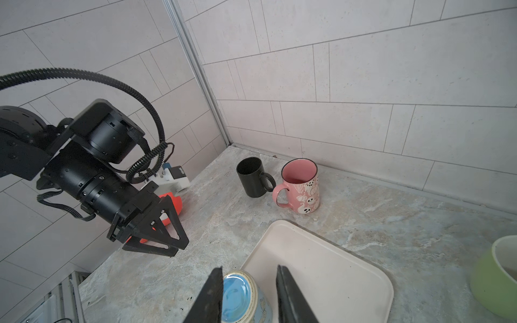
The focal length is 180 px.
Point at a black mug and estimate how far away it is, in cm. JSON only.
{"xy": [259, 189], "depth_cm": 57.4}
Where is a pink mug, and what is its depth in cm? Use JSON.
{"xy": [300, 169], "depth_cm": 48.7}
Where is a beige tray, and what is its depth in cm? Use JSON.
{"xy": [347, 290], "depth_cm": 35.5}
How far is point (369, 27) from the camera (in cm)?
34.0
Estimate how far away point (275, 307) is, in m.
0.371
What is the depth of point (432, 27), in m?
0.296
